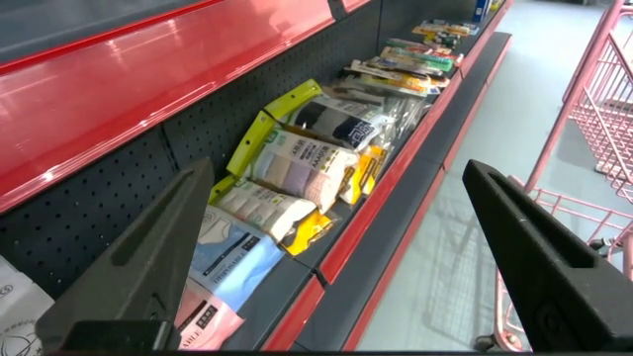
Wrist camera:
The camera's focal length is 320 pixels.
Does point (x=284, y=282) fall at a range of less than 30 cm from the camera?
no

Of point (x=383, y=193) and point (x=430, y=200), which is a longer way from the camera? Use a full sentence.
Of the pair point (x=383, y=193) and point (x=430, y=200), the one farther out is point (x=430, y=200).

I want the one farther from the camera, point (x=374, y=141) or point (x=593, y=181). Use a full sentence.
Seen from the camera, of point (x=374, y=141) and point (x=593, y=181) the further one is point (x=593, y=181).

i need the depth for the soft packets seen at (x=297, y=168)
Answer in cm. Use a full sentence.
The distance from the camera to the soft packets seen at (x=297, y=168) is 61.2 cm.

From the camera, how far is point (x=98, y=133)? Answer in cm. Use a full sentence.
From where the picture was taken, point (x=98, y=133) is about 13.8 cm away.

distance point (x=383, y=193) and the soft packets seen at (x=297, y=168)
Answer in cm. Use a full sentence.
From point (x=383, y=193) to the soft packets seen at (x=297, y=168) it is 18.9 cm.

Give me the depth of point (x=269, y=219). Answer in cm. Use a full sentence.
The z-distance from the camera to point (x=269, y=219) is 54.4 cm.

